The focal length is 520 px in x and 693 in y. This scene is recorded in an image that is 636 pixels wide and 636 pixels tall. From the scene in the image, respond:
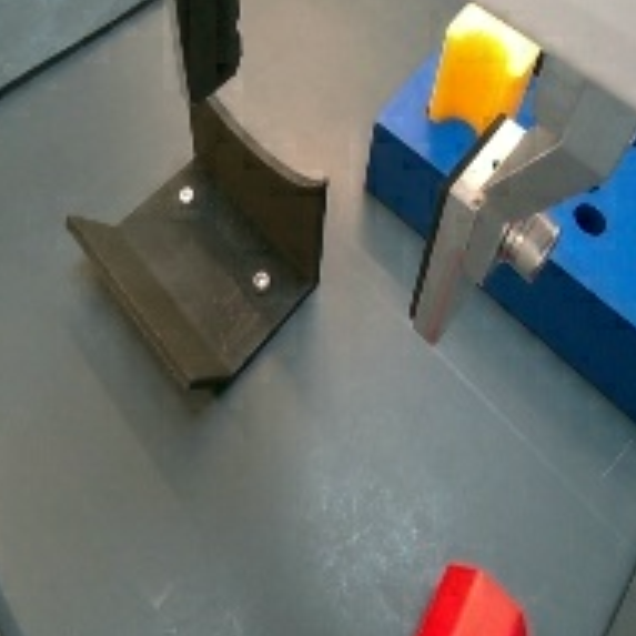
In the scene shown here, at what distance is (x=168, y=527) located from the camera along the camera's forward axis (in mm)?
276

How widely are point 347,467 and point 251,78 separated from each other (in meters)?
0.258

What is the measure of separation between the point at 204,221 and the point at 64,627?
19.6 centimetres

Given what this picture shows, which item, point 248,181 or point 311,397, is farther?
point 248,181

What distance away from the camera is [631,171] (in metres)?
0.334

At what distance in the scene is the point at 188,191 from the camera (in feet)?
1.156

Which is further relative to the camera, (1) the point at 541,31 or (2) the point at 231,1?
(2) the point at 231,1

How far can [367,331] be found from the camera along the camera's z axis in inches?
13.08

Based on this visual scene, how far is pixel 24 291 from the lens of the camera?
0.326 metres

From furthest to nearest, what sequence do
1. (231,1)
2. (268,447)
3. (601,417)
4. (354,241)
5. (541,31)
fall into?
(354,241) > (601,417) > (268,447) > (231,1) > (541,31)

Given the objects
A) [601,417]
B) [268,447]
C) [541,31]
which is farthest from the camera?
[601,417]

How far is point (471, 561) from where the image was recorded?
11.04 inches

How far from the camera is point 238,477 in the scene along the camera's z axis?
289 millimetres

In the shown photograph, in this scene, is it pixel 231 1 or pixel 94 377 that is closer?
pixel 231 1

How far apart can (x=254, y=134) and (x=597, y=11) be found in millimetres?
352

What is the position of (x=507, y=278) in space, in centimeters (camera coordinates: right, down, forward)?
(11.8, -1.9, 33.1)

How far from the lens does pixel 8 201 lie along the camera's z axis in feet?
1.165

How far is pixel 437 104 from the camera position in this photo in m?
0.336

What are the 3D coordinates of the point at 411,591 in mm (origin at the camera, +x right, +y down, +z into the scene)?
(47, 104, 273)

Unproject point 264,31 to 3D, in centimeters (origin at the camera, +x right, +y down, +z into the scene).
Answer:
(-4.7, -19.1, 44.9)

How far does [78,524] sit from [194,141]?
20.1 cm

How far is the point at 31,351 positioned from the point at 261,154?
16.8cm

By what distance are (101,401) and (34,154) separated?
172 mm
